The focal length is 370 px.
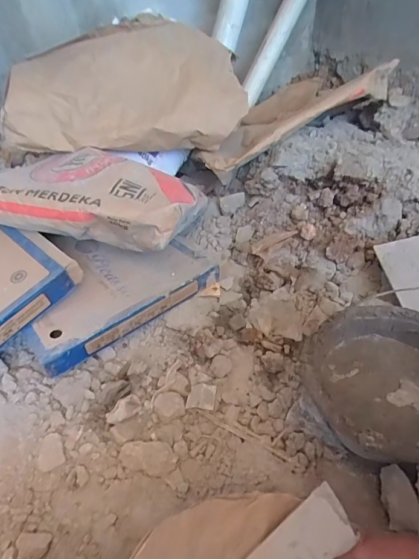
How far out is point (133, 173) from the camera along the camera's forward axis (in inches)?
32.26

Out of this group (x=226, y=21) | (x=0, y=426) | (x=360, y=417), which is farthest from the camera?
(x=226, y=21)

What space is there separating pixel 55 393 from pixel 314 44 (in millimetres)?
1756

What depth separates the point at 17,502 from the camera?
1.894 ft

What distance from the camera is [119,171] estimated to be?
82.8cm

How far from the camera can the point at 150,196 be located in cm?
77.1

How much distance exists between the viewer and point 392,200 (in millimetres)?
864

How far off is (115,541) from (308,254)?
2.262 feet

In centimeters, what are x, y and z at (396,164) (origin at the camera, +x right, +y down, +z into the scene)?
(44.7, -27.6, 90.3)

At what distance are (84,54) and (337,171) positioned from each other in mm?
739

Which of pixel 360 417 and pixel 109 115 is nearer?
pixel 360 417

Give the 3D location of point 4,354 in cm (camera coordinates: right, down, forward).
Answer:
(-43.0, 15.7, 77.7)

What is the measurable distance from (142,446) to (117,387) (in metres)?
0.119

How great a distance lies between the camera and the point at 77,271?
741 millimetres

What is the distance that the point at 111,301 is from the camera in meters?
0.786

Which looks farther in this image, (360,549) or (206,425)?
(206,425)

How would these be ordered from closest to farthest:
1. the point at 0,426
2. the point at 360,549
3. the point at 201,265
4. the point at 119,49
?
the point at 360,549, the point at 0,426, the point at 201,265, the point at 119,49

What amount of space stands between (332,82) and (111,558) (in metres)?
1.771

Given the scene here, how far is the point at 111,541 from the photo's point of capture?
54.3 centimetres

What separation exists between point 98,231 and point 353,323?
516 millimetres

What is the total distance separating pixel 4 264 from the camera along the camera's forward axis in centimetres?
76.4

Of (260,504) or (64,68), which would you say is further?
(64,68)

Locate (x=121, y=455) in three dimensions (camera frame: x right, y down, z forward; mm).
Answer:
(-145, 287, 609)
